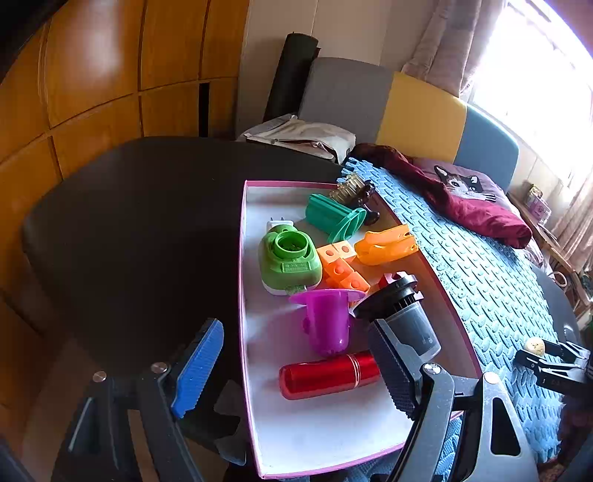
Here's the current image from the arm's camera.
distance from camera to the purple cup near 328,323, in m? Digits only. 0.147
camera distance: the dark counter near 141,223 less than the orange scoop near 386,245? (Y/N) N
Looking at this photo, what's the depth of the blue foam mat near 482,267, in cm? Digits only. 28.3
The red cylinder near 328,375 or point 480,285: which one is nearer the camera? red cylinder near 328,375
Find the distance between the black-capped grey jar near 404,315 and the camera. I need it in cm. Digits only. 14.3
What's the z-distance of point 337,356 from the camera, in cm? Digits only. 14.4
